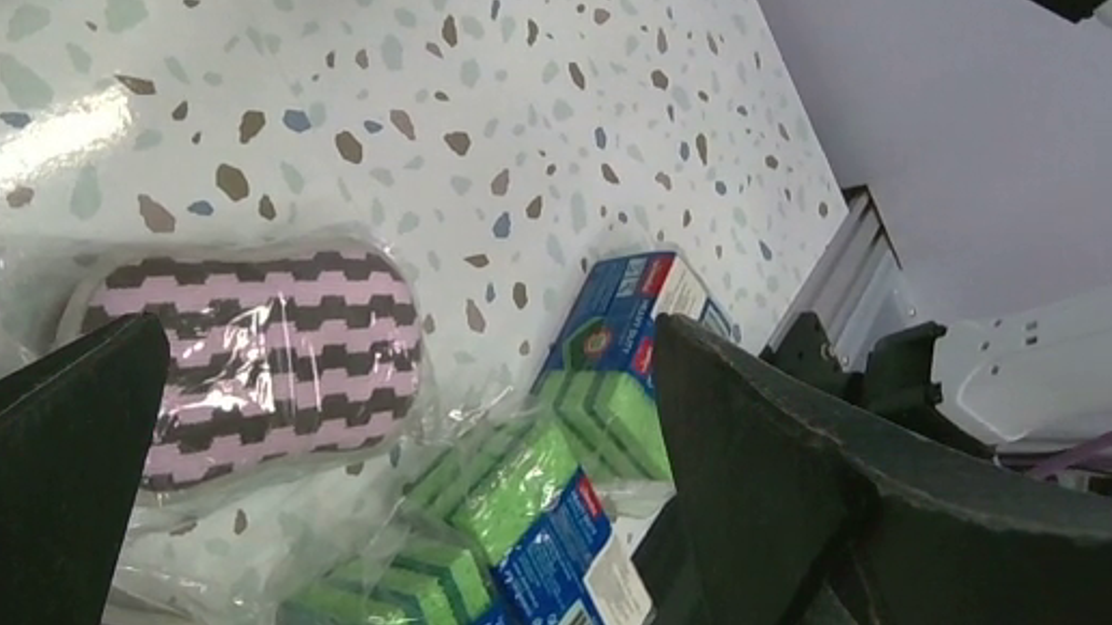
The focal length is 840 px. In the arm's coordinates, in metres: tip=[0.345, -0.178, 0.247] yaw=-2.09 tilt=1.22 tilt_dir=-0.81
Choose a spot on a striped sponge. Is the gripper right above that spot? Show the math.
Striped sponge: at (373, 621)
Going straight down, the gripper lands at: (49, 381)
Error right in the picture ~ 0.109 m
Error up in the picture ~ -0.088 m
Picture right, in the arm's axes = (cos(yaw), sin(yaw)) = (cos(-2.09), sin(-2.09)) = (-0.496, -0.868)
Picture up, in the arm's axes = (-sin(yaw), cos(yaw)) = (0.868, -0.496)
Move = error right * picture right + error up * picture up = 0.109 * (-0.496, -0.868) + (-0.088) * (0.868, -0.496) = (-0.130, -0.051) m
Goal = tip + move = (0.345, -0.178) + (-0.130, -0.051) = (0.215, -0.229) m
Length of the move = sqrt((-0.130)**2 + (-0.051)**2) = 0.140 m
Lined up (within 0.02 m)? 0.140 >= 0.02, so no
